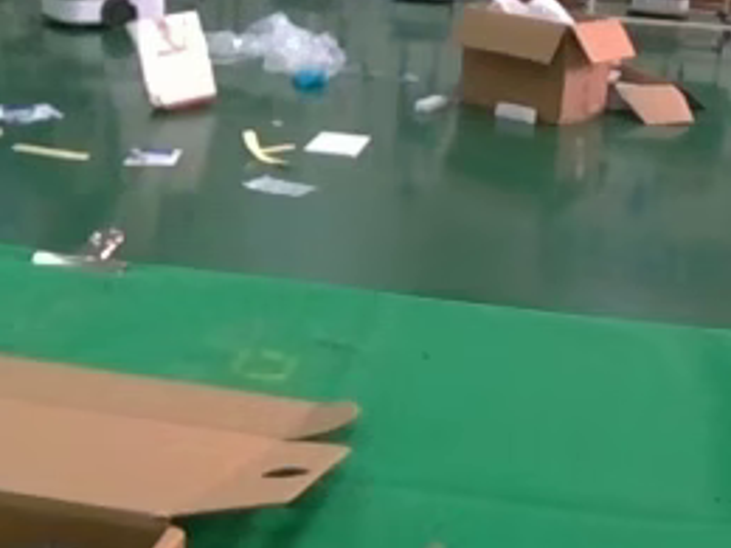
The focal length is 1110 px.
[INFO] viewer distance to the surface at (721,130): 4.5 m
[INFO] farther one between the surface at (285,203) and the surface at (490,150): the surface at (490,150)
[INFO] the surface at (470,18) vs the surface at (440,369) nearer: the surface at (440,369)
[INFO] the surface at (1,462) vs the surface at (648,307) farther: the surface at (648,307)
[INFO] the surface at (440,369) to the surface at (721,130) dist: 4.0 m
